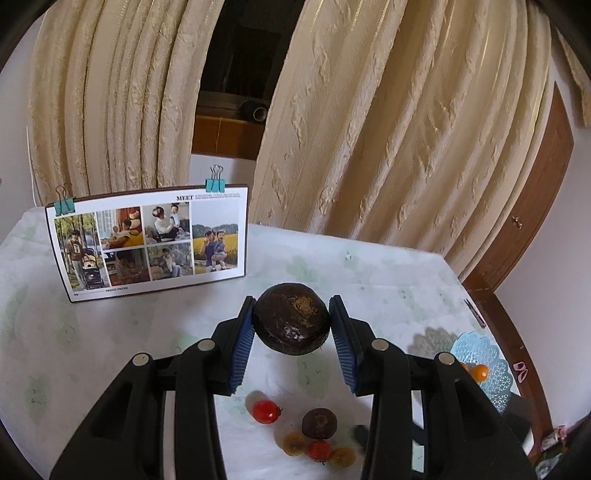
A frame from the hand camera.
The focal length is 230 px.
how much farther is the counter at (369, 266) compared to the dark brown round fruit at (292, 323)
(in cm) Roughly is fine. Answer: Around 36 cm, I think.
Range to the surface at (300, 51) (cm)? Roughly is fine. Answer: 38 cm from the camera.
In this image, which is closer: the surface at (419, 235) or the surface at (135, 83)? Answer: It's the surface at (135, 83).
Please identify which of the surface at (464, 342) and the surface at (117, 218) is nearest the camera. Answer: Pretty sure it's the surface at (117, 218).
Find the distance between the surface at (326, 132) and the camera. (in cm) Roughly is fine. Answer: Roughly 52 cm.
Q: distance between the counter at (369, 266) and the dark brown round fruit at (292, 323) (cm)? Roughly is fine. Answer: My estimate is 40 cm.
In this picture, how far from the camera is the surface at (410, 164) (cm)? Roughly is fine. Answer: That's 62 cm.
